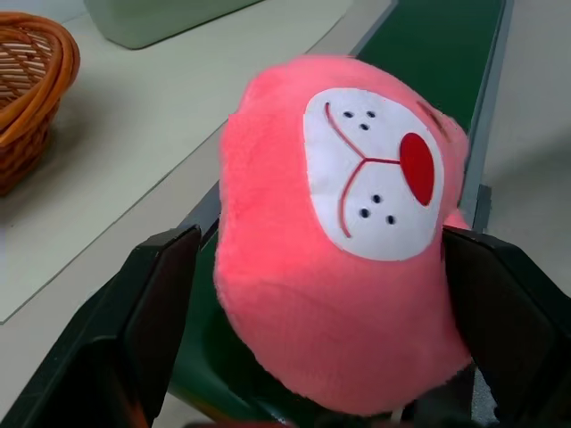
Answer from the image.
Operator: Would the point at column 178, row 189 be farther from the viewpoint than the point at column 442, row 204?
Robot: yes
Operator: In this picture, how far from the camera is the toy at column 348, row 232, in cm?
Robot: about 7.6 cm
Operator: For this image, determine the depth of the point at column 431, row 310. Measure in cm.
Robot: about 8.4 cm
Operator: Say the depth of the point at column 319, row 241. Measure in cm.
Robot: about 7.4 cm
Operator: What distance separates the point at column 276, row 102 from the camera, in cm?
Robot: about 9.5 cm
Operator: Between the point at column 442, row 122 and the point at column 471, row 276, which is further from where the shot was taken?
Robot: the point at column 442, row 122
